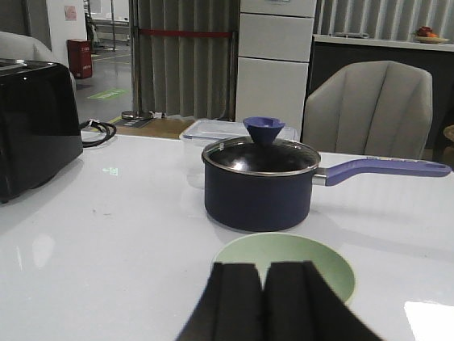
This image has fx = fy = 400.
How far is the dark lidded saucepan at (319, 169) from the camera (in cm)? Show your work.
Actual size ≈ 31.7 cm
Edges: (204, 177), (435, 162)
Size in the image = √((435 − 204)² + (177 − 162)²) = 231 px
Distance from the camera = focal length × actual size / size in the image = 400 × 31.7 / 231 = 54.9 cm
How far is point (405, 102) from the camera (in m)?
1.512
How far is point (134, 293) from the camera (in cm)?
41.3
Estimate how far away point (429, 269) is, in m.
0.496
